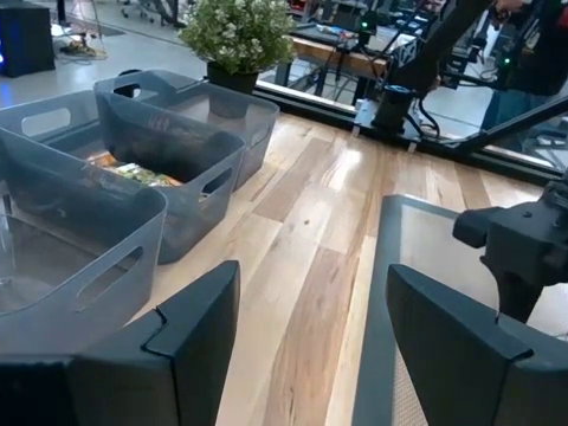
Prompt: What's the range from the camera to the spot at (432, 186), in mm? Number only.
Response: 582

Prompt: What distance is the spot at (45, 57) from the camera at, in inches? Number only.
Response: 117.3

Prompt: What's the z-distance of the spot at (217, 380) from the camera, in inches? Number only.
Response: 3.1

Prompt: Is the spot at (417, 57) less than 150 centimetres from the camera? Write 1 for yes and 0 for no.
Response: 1

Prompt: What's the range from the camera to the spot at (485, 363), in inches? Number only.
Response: 2.6

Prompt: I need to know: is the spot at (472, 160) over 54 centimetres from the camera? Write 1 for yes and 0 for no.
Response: 1

